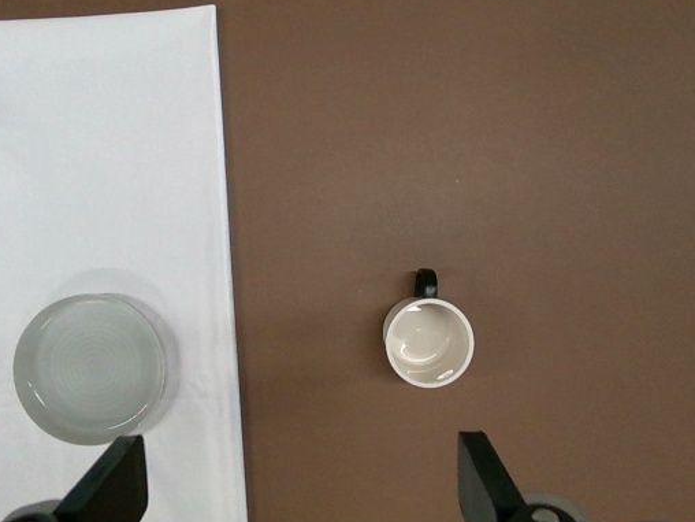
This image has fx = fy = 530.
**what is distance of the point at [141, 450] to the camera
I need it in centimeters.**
Close to 15.4 centimeters.

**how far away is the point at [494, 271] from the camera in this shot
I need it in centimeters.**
66.1 centimeters from the camera.

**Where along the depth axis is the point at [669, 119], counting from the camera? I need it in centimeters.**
65.9 centimeters, roughly.

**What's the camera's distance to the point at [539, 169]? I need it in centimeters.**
Estimated at 65.9 centimeters.

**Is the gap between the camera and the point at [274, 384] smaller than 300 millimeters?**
Nope

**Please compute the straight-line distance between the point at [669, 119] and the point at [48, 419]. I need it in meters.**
That's roughly 0.854 meters.

